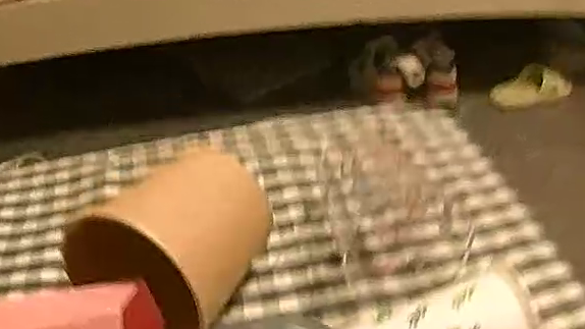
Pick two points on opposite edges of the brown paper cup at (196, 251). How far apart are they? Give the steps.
True size ≈ 7.5 cm
Edge pixels: (117, 195), (240, 282)
Size in pixels = √((240 − 117)² + (282 − 195)²) = 151 px
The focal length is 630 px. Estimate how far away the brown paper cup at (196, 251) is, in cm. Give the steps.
Distance from the camera = focal length × true size / size in pixels = 630 × 7.5 / 151 = 31.3 cm
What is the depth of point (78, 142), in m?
1.53
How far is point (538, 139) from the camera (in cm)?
136.5
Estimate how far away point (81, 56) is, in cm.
172.5
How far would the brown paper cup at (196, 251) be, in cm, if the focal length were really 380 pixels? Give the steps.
Distance from the camera = focal length × true size / size in pixels = 380 × 7.5 / 151 = 18.9 cm
